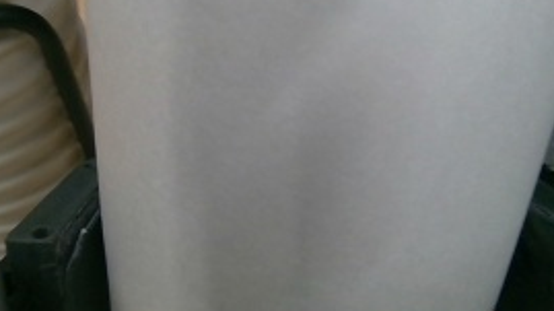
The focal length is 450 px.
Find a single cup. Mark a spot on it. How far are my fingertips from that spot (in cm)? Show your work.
Where the fingertips would meet: at (285, 178), depth: about 11.2 cm
Single cup: at (324, 153), depth: about 5.0 cm
Ahead = object depth - fingertip depth = 5.0 - 11.2 = -6.2 cm
Right of the fingertips: about -0.2 cm
Down from the fingertips: about -0.6 cm
Distance = sqrt(ahead^2 + right^2 + down^2) = sqrt((-6.2)^2 + (-0.2)^2 + (-0.6)^2) = 6.2 cm
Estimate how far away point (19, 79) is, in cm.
12.4
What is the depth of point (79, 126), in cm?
14.8
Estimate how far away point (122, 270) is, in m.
0.068
